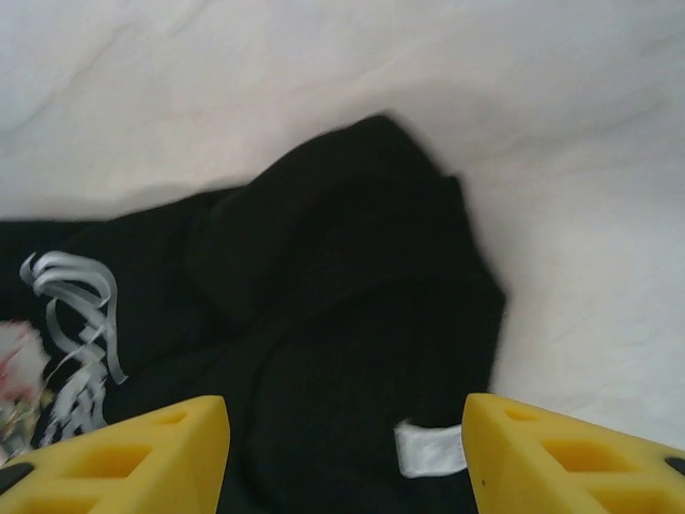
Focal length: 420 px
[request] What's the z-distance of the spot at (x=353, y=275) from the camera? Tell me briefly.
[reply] Estimated at 17.7 centimeters.
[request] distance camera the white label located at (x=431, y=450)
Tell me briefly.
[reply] 16.2 centimeters or so.
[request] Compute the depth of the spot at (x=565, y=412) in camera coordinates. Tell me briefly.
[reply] 17.4 centimeters, roughly.
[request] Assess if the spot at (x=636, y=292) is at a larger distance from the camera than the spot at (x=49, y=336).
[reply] nope
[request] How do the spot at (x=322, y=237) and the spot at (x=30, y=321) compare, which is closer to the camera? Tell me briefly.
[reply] Going with the spot at (x=322, y=237).
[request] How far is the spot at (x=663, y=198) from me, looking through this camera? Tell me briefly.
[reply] Around 16.1 centimeters.
